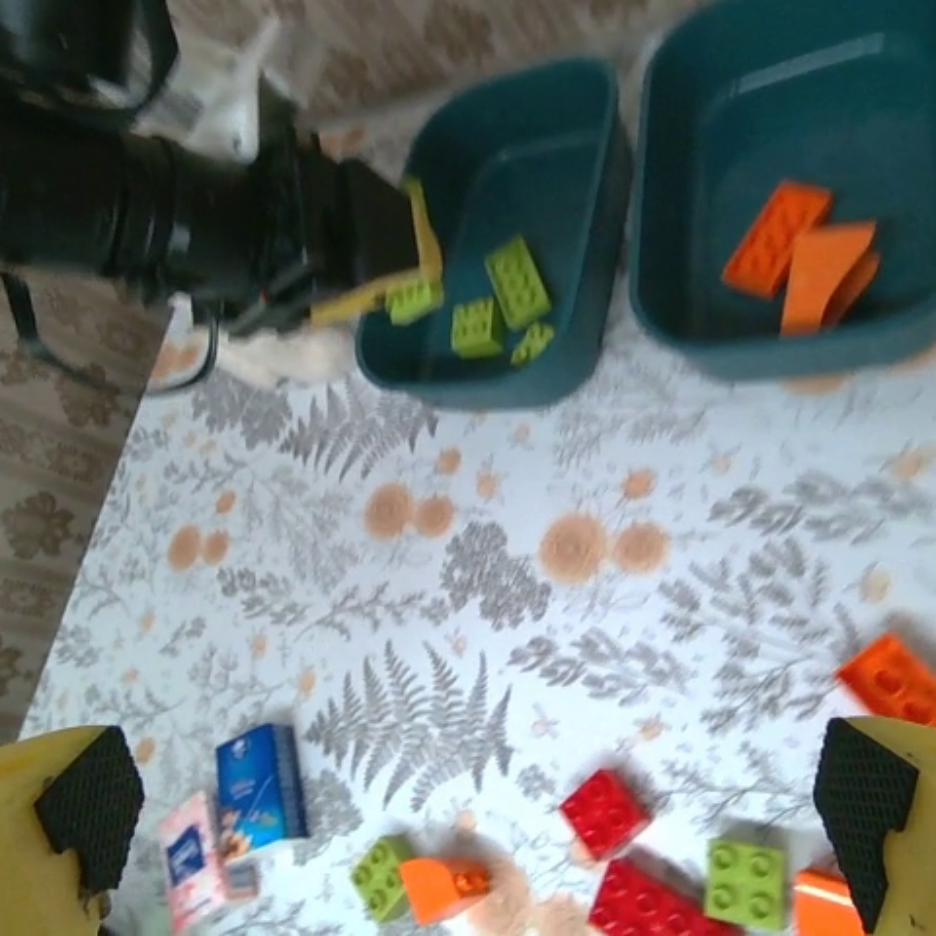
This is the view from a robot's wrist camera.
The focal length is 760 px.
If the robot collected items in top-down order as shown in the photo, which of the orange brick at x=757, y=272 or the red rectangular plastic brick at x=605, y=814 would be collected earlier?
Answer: The orange brick.
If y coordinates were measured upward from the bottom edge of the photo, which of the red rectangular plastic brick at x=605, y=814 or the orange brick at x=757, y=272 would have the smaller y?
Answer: The red rectangular plastic brick.
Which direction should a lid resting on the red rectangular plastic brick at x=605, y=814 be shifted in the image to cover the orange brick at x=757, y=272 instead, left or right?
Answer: Right.
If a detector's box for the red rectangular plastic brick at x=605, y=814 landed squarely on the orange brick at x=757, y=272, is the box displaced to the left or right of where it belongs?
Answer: Right.
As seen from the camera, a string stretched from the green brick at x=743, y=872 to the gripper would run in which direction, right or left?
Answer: Left.
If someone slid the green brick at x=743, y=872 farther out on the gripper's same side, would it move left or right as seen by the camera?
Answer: Right.
